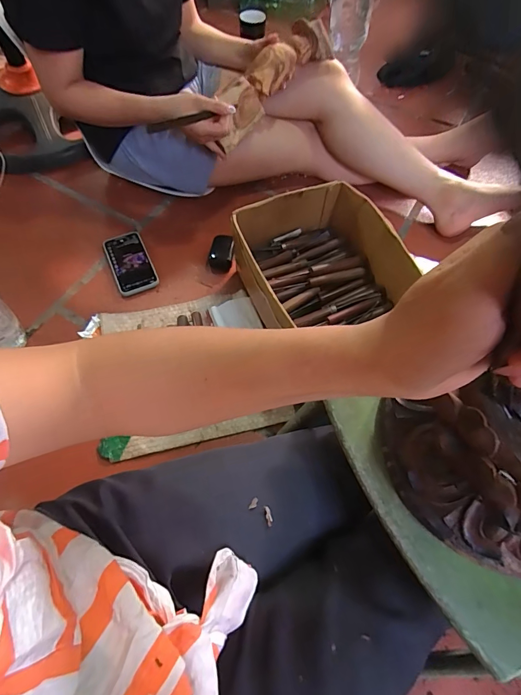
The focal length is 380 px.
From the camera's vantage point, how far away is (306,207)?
702 millimetres

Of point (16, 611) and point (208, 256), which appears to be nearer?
point (16, 611)

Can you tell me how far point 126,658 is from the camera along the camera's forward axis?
0.769 feet

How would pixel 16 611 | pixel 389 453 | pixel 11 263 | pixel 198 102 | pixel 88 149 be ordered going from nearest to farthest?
pixel 16 611 → pixel 389 453 → pixel 198 102 → pixel 11 263 → pixel 88 149

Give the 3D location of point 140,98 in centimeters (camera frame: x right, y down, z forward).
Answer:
(-20.8, -43.1, 66.0)

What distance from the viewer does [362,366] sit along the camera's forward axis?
18.3 centimetres

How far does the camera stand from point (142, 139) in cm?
77.0

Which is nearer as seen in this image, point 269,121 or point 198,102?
point 198,102

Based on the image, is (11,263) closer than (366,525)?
No

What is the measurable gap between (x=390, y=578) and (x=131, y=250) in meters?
0.715

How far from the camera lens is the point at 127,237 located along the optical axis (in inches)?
31.69

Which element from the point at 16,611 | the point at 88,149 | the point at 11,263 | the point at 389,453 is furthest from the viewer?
the point at 88,149

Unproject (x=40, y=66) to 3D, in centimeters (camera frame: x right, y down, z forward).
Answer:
(-37.5, -47.8, 64.9)

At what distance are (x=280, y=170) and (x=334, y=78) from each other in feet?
0.665

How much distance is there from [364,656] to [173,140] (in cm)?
83.8

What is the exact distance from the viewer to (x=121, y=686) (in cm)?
22.6

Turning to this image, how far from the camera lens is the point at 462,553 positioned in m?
0.302

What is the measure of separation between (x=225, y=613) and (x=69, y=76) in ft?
2.743

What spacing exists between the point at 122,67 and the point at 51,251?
38.3cm

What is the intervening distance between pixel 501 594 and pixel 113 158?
0.931m

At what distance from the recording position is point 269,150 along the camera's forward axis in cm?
81.8

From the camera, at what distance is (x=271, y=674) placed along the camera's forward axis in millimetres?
295

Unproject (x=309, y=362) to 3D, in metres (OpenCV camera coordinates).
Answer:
(0.026, 0.008, 0.200)
